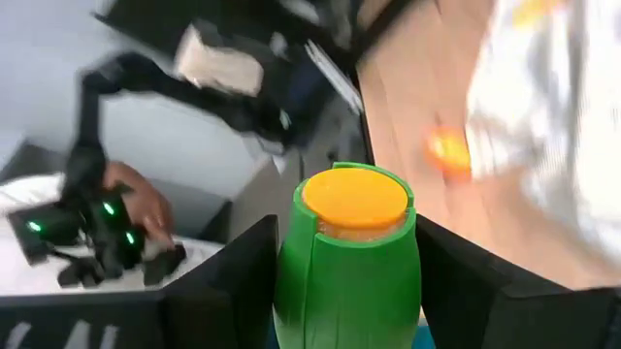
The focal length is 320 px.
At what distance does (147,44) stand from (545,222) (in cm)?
300.5

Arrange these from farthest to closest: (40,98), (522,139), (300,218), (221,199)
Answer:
(221,199), (40,98), (522,139), (300,218)

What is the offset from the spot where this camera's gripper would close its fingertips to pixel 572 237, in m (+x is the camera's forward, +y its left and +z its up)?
(0.147, -0.201, -0.033)

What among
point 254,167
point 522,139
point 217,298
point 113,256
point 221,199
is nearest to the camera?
point 217,298

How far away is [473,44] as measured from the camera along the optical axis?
0.41 m

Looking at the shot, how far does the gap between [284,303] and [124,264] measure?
518mm

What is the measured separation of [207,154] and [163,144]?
1.471 feet

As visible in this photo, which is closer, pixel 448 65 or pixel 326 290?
pixel 326 290

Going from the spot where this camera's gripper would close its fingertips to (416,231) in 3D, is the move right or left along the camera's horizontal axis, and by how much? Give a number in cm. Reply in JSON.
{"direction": "right", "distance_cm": 1.9}

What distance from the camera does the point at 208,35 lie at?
1.65 metres

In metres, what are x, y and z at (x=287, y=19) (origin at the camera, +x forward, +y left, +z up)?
(0.573, 0.051, 0.283)

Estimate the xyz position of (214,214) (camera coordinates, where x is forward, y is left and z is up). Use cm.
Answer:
(421.3, 134.9, -53.5)

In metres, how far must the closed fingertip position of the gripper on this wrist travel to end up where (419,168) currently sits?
0.34

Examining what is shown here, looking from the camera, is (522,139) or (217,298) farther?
(522,139)

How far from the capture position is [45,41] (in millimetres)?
2383

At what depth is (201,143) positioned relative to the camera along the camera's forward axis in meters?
3.35

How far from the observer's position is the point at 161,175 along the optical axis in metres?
3.61

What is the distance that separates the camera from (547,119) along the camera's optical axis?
0.940 ft

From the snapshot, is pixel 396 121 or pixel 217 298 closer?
pixel 217 298

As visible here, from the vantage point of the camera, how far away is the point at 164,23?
257.1 cm

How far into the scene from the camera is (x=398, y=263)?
0.251ft

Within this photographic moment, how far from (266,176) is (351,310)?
11.494ft

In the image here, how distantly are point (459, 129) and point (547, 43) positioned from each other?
0.394ft

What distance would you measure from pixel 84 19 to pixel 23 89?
80.5cm

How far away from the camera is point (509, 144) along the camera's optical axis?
1.049 feet

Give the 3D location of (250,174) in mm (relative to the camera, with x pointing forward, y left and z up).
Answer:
(3782, 777, 10)

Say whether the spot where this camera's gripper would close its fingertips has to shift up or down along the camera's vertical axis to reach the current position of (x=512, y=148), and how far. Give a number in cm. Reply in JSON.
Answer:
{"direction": "up", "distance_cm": 4.5}
